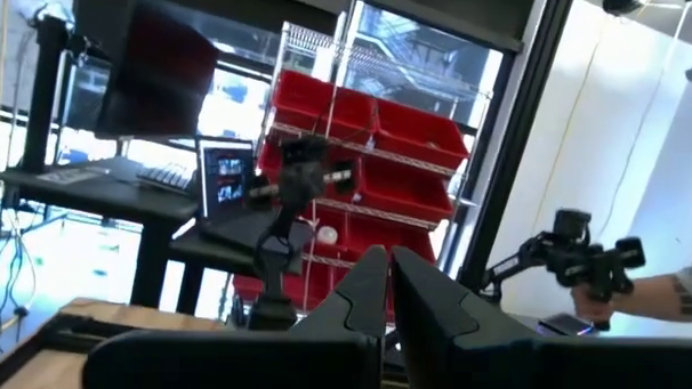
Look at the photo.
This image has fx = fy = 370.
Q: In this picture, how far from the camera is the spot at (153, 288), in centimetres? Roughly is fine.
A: 99 centimetres.
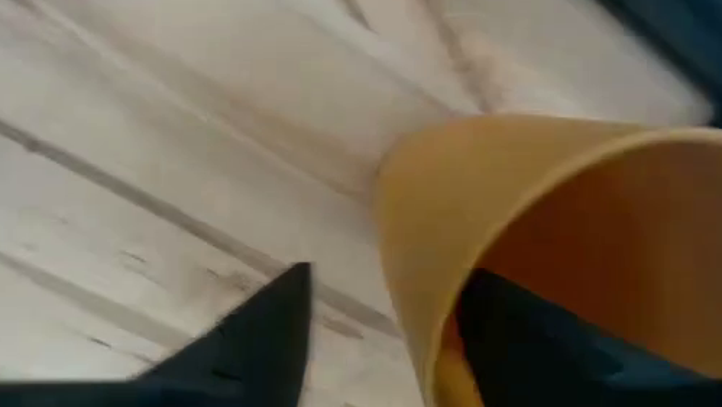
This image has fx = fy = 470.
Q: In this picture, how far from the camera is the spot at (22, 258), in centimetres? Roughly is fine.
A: 18 centimetres.
